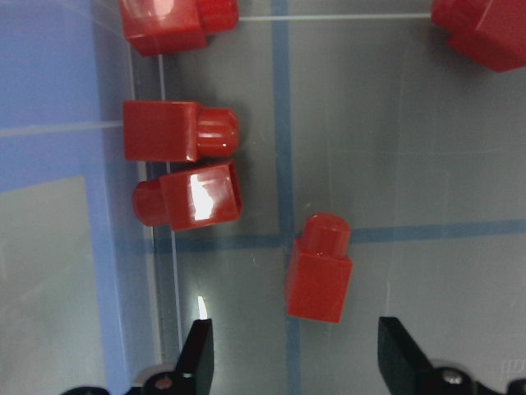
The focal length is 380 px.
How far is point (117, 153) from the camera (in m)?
0.20
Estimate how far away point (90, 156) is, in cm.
17.8
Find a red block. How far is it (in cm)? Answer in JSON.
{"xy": [319, 267], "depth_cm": 20.8}
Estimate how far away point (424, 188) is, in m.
0.24
